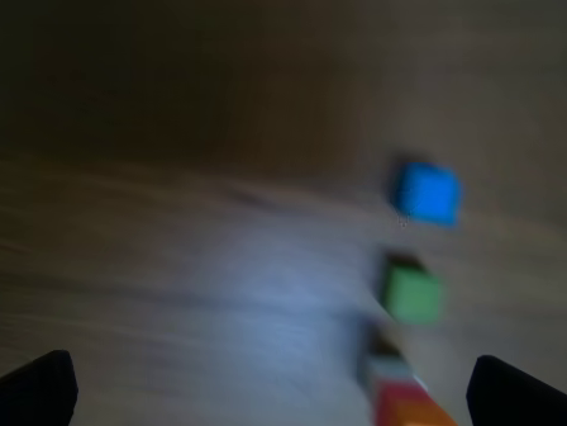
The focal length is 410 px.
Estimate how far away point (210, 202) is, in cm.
24.5
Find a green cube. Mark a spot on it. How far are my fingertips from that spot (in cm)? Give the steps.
Where the fingertips would meet: pixel (267, 381), depth: about 9.6 cm
Green cube: pixel (411, 297), depth: about 22.8 cm
Forward = object depth - fingertip depth = 22.8 - 9.6 = 13.2 cm
Right of the fingertips: about 8.1 cm
Down from the fingertips: about 0.2 cm
Straight-line distance = sqrt(forward^2 + right^2 + down^2) = sqrt(13.2^2 + 8.1^2 + 0.2^2) = 15.5 cm
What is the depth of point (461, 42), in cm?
23.9
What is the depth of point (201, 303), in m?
0.252
